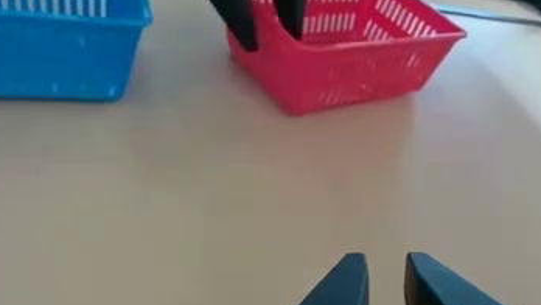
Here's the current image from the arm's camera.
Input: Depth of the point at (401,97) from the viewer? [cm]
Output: 38.5
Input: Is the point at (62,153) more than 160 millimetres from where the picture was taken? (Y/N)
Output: Y.
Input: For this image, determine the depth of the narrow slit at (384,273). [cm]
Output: 24.3
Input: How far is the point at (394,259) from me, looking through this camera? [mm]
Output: 251
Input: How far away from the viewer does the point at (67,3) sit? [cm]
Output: 35.9
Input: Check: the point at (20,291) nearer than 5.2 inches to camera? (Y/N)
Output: N.
